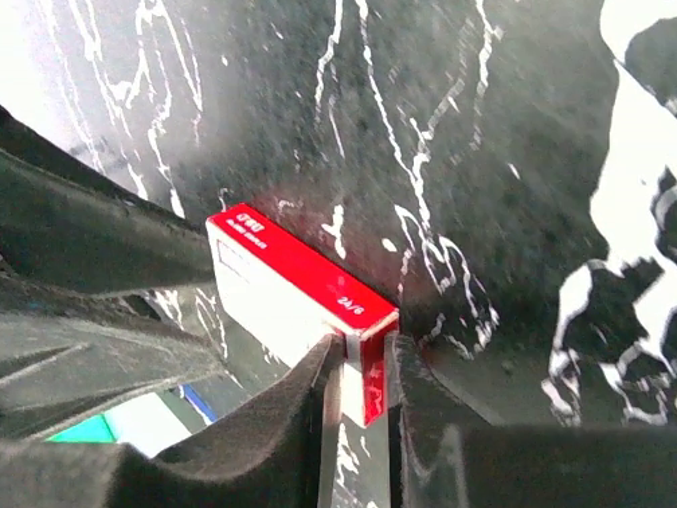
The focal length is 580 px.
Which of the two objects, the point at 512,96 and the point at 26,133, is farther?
the point at 26,133

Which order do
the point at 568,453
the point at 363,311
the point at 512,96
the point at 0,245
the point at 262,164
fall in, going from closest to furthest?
the point at 568,453 < the point at 512,96 < the point at 363,311 < the point at 262,164 < the point at 0,245

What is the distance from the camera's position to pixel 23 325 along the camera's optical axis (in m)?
0.151

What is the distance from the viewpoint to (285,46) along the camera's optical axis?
138mm

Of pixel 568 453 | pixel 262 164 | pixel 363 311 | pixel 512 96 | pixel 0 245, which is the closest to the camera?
pixel 568 453

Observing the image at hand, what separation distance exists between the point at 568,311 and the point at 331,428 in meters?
0.053

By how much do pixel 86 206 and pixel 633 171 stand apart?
156mm

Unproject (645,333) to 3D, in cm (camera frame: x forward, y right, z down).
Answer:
(9.6, 5.3, 1.4)

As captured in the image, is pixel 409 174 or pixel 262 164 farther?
pixel 262 164

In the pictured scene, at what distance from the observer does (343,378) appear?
0.146 m

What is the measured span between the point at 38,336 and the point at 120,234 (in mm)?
45

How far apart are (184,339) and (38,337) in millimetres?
36

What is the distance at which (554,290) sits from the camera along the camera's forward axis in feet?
0.352

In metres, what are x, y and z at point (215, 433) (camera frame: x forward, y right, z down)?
(0.084, -0.017, 0.026)

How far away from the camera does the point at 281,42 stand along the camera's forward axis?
138 mm

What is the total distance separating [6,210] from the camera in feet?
0.610

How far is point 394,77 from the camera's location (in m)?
0.116

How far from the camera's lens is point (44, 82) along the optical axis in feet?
0.960

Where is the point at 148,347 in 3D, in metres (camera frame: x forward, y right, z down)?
(0.164, -0.052, 0.026)

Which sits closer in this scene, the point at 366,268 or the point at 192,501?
the point at 192,501

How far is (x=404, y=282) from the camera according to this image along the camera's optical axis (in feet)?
0.468

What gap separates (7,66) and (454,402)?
1.091 ft

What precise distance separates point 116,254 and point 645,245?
16.1cm
